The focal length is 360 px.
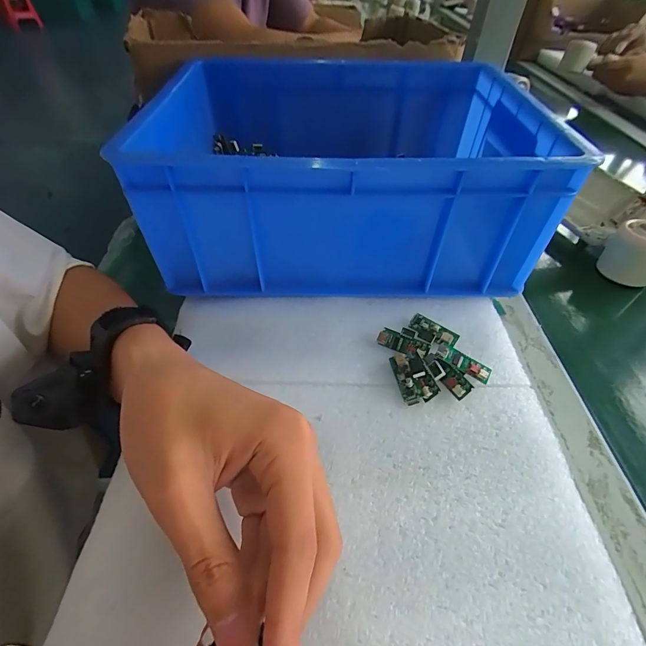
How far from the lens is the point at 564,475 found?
218 millimetres

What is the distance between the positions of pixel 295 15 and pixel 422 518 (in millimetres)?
1311

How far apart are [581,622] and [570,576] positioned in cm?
1.8

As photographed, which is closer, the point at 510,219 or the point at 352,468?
the point at 352,468

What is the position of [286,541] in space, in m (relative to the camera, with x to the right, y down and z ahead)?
(-0.013, 0.079, 0.131)

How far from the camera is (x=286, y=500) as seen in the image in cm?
13.7

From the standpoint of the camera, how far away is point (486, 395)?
25.2 cm

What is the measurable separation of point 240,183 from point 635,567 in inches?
13.51

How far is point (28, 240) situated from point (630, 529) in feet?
1.48

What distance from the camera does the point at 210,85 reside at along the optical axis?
41.4 cm

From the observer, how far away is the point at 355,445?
8.91 inches

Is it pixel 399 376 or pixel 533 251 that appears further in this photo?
pixel 533 251

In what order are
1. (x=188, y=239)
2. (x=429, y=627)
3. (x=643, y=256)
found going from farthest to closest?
(x=643, y=256) > (x=188, y=239) > (x=429, y=627)

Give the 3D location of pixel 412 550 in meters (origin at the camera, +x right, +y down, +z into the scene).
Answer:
(0.047, 0.118, 0.189)

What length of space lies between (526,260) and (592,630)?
0.24m

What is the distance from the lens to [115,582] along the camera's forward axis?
17.7 cm

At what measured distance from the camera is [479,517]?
0.20 m

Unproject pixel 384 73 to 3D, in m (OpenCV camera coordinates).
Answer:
(0.069, -0.278, 0.406)

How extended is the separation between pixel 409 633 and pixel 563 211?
0.28 m

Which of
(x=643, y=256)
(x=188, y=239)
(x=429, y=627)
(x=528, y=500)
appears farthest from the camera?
(x=643, y=256)

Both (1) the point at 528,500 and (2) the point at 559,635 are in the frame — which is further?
(1) the point at 528,500

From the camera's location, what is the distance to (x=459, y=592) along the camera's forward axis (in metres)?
0.18

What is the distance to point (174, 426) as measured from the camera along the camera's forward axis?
0.15 m
